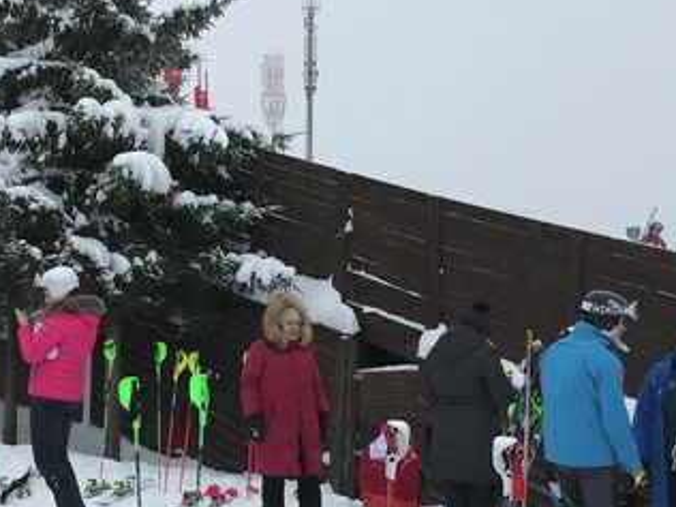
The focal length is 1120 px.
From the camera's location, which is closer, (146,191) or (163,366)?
(146,191)

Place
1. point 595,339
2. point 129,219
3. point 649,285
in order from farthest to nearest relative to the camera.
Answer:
point 129,219
point 649,285
point 595,339

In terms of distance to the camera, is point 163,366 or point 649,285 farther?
point 163,366

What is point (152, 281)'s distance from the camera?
39.4 ft

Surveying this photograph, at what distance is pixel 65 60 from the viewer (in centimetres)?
1212

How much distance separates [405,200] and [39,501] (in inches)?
200

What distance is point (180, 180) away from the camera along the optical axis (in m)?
12.8

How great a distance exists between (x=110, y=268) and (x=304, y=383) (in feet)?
10.0

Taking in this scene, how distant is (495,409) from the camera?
762 centimetres

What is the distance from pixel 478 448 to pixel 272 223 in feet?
20.5

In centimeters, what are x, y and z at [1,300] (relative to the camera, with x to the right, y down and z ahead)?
(-370, 52, 1199)

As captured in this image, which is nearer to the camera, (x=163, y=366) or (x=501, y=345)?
(x=501, y=345)

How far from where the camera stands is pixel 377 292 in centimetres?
1243

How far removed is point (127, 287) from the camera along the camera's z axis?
1185 cm

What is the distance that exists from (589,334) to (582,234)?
3959mm

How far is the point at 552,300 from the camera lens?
11.0m

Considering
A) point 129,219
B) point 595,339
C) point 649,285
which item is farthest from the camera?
point 129,219

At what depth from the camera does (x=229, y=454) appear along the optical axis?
43.9ft

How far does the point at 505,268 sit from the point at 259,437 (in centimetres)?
361

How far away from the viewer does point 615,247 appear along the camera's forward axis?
10.7m

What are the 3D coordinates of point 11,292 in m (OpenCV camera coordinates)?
(-3.50, 0.41, 11.72)

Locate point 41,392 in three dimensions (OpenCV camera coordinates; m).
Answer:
(-2.13, 1.01, 7.89)

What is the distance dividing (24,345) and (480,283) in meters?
5.26
